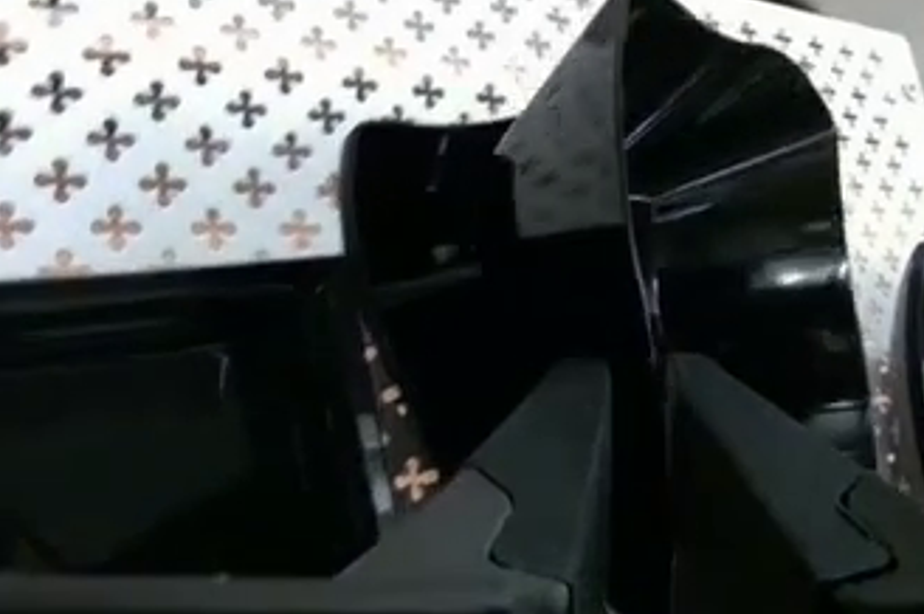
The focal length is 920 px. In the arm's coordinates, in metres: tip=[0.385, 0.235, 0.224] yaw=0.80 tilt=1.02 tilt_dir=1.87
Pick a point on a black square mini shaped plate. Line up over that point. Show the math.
Black square mini shaped plate: at (688, 150)
Going straight down, the gripper lands at: (312, 528)
Offset right in the image ≈ 0.004 m
Offset up in the image ≈ 0.036 m
Image right, in the arm's axes = (cos(yaw), sin(yaw)) = (cos(0.80), sin(0.80)) = (0.697, 0.717)
Image up, in the arm's axes = (-sin(yaw), cos(yaw)) = (-0.717, 0.697)
Move = offset right × image right + offset up × image up = 0.004 × (0.697, 0.717) + 0.036 × (-0.717, 0.697) = (-0.023, 0.028) m
Goal = tip + move = (0.385, 0.235) + (-0.023, 0.028) = (0.362, 0.263) m
Length of the move = √((-0.023)² + 0.028²) = 0.036 m
Lined up already (within 0.02 m)? 0.036 ≥ 0.02, so no
